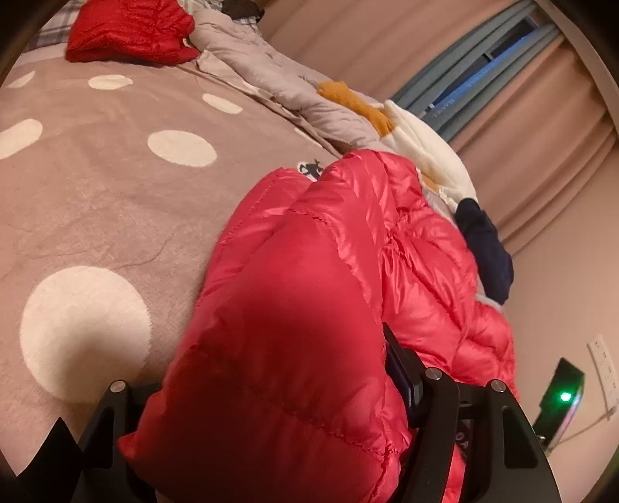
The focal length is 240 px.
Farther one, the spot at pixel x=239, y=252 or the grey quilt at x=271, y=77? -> The grey quilt at x=271, y=77
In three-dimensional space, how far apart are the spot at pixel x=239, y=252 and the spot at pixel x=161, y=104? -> 25.7 cm
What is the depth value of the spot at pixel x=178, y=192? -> 14.9 cm
